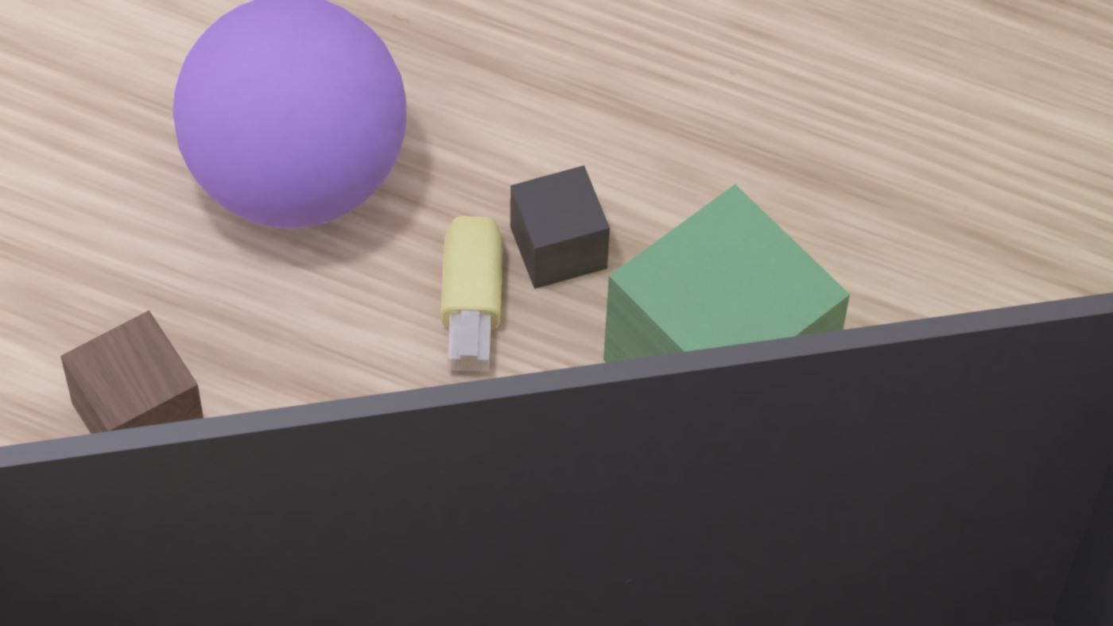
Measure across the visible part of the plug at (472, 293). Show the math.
True size: about 1.7 cm
Edge pixels: (442, 292), (500, 295)
Size in pixels = sqrt((500 - 442)^2 + (295 - 292)^2) = 58 px
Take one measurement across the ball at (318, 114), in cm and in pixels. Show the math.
True size: about 6.5 cm
Edge pixels: (172, 114), (405, 114)
Size in pixels = 405 - 172 = 233 px
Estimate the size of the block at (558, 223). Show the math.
True size: about 3.1 cm
Edge pixels: (545, 176), (573, 277)
Size in pixels = sqrt((573 - 545)^2 + (277 - 176)^2) = 105 px
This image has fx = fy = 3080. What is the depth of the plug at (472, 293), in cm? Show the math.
Distance from the camera = focal length * true size / size in pixels = 3080 * 1.7 / 58 = 90.3 cm
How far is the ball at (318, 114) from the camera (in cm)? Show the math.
Distance from the camera = focal length * true size / size in pixels = 3080 * 6.5 / 233 = 85.9 cm
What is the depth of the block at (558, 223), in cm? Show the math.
Distance from the camera = focal length * true size / size in pixels = 3080 * 3.1 / 105 = 90.9 cm
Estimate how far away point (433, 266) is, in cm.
89.6
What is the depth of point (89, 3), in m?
0.941
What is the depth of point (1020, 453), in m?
0.749
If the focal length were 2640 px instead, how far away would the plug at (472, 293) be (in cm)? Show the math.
Distance from the camera = focal length * true size / size in pixels = 2640 * 1.7 / 58 = 77.4 cm
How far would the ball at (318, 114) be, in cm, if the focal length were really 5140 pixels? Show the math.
Distance from the camera = focal length * true size / size in pixels = 5140 * 6.5 / 233 = 143.4 cm
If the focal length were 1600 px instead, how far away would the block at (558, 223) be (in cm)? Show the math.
Distance from the camera = focal length * true size / size in pixels = 1600 * 3.1 / 105 = 47.2 cm
